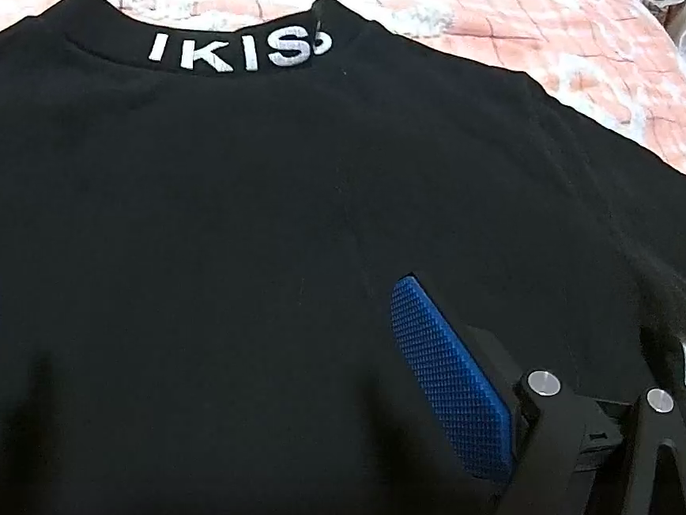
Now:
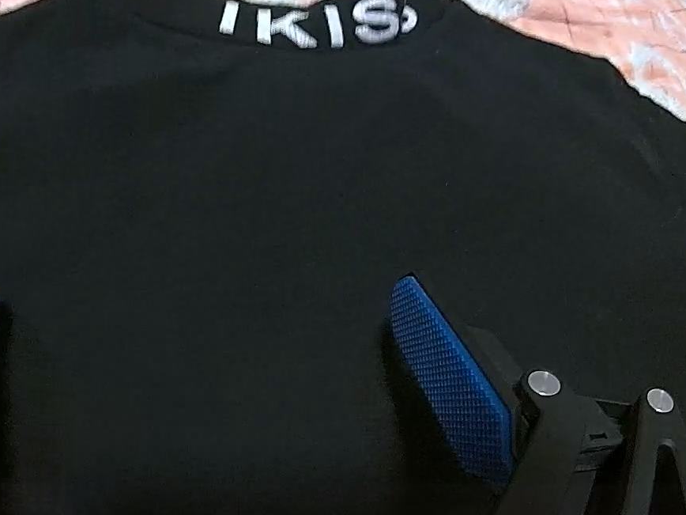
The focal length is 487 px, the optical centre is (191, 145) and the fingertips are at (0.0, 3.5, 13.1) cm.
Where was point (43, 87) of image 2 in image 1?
[3, 107]
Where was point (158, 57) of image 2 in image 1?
[98, 82]
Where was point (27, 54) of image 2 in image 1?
out of view
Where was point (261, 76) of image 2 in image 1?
[185, 98]
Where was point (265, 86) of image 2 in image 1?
[189, 107]
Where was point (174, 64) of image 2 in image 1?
[111, 89]
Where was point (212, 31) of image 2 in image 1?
[143, 59]
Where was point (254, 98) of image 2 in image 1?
[180, 118]
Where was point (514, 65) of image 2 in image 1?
[427, 81]
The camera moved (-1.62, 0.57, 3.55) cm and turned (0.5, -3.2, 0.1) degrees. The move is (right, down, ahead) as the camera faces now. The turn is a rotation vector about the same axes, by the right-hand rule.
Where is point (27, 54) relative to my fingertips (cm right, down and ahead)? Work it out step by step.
In image 1: out of view, so can't triangulate
Depth ≈ 15.5 cm
Right of the camera ≈ -5.5 cm
Down from the camera ≈ -3.1 cm
Offset = (right, down, depth) - fingertips = (-5.5, -3.1, 15.5) - (0.0, 3.5, 13.1) = (-5.5, -6.6, 2.4) cm
Between the fingers? no
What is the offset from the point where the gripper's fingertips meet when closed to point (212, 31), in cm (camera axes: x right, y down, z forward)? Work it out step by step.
In image 1: (143, 59)
Lens distortion: small
Without the rotation = (143, 59) rotated by (-0.5, 3.2, -0.1) degrees = (170, 64)
Shift in x = 170 - 212 = -42 px
Pixels from centre = 170 - 191 = -21 px
Depth = (focal length * move right - pixels from centre * move ahead) / shift = (487 * (-1.62) - (-21) * 3.55) / (-42) = (-788.94 - (-74.55)) / (-42) = -714.39 / (-42) = 17.0 cm
Right of the camera = (x - centre x) * depth / focal length = (212 - 191) * 17.0 / 487 = 0.7 cm
Down from the camera = (y - centre y) * depth / focal length = (31 - 145) * 17.0 / 487 = -4.0 cm
Offset = (right, down, depth) - fingertips = (0.7, -4.0, 17.0) - (0.0, 3.5, 13.1) = (0.7, -7.5, 3.9) cm
Between the fingers? no
